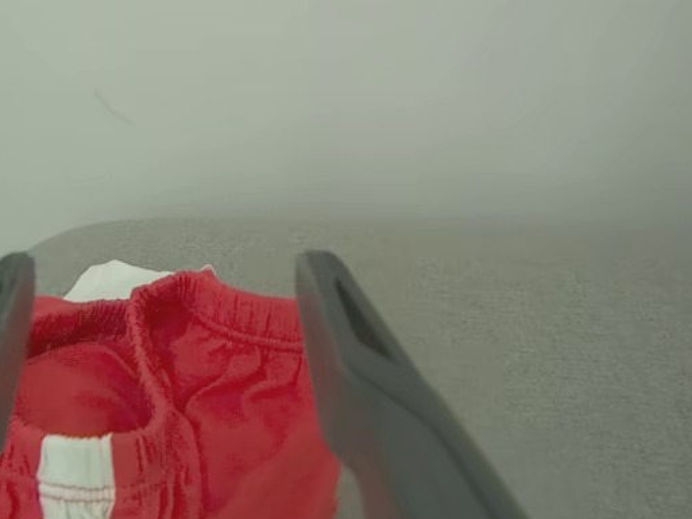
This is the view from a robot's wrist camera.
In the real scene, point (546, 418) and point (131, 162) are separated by 40.2 centimeters, point to point.
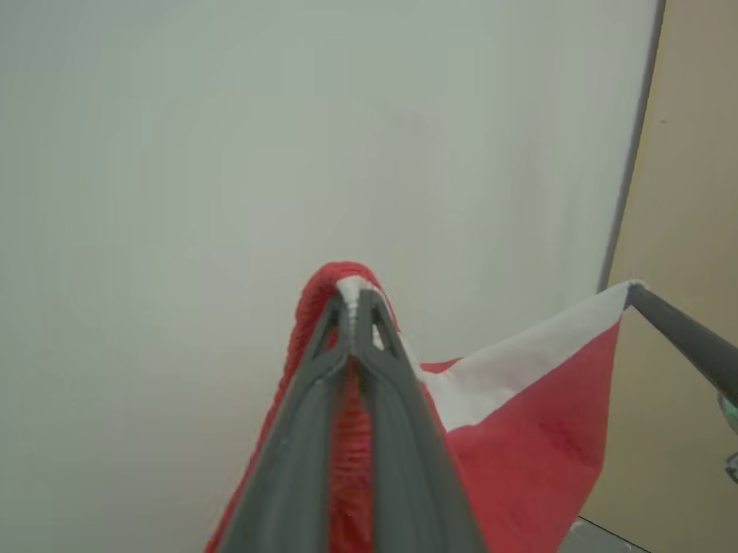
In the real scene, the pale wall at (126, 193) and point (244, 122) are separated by 10.3 centimeters, point to point.
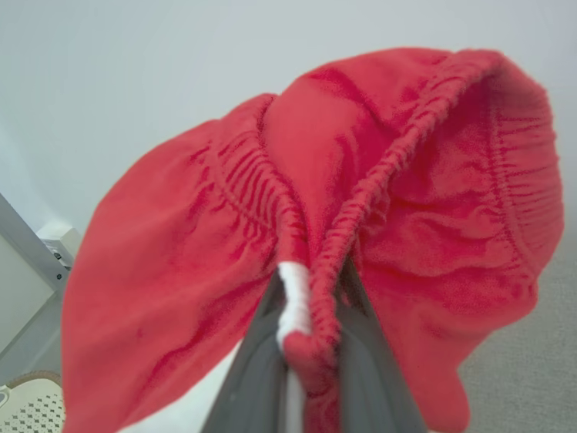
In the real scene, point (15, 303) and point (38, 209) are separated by 21.3 centimeters, point to point.
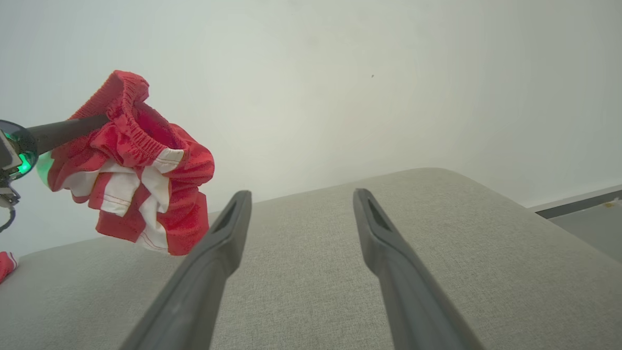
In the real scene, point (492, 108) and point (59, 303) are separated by 95.8 centimeters, point to point.
